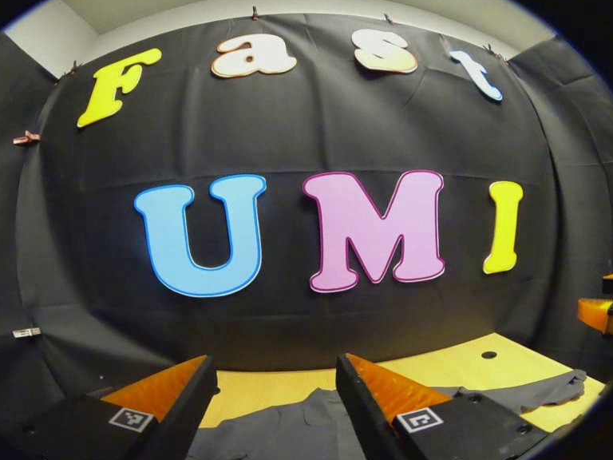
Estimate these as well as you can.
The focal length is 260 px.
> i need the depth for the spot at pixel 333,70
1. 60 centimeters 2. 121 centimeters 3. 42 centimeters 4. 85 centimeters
1. 60 centimeters
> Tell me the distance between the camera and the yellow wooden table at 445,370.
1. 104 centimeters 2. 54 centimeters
2. 54 centimeters
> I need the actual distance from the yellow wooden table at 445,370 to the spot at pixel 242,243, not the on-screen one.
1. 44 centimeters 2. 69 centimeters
2. 69 centimeters
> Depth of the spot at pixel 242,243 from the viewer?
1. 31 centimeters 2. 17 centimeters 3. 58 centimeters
3. 58 centimeters
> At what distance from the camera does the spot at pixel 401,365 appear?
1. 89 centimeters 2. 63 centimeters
2. 63 centimeters
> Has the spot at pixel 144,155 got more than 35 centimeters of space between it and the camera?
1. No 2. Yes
2. Yes
